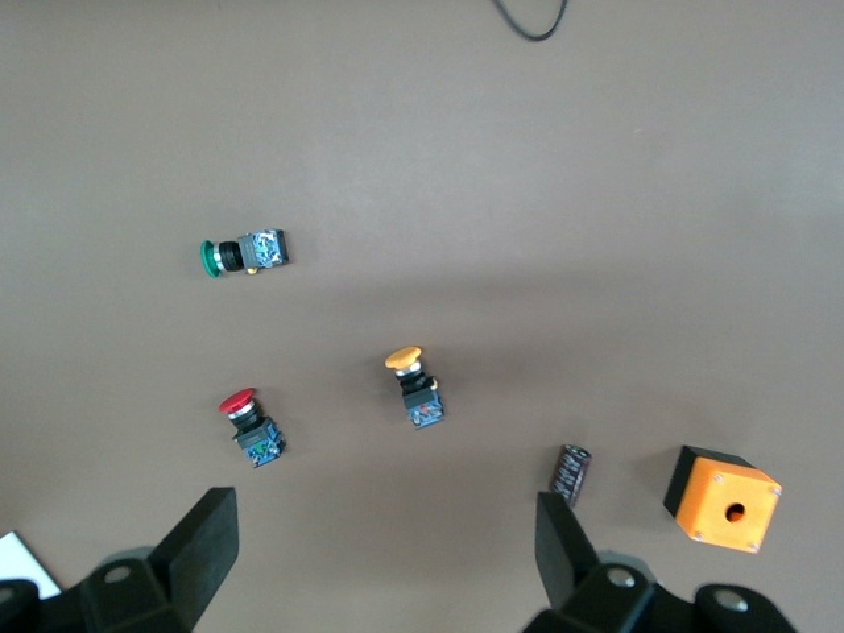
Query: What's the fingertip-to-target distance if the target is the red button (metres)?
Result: 0.412 meters.
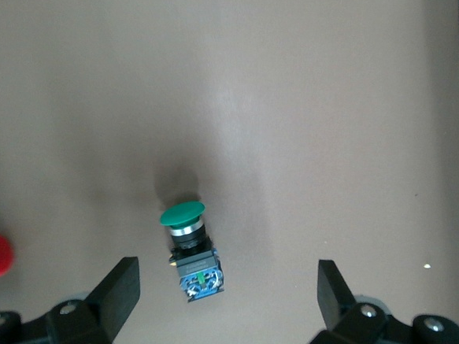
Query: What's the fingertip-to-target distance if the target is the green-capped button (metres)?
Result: 0.098 meters.
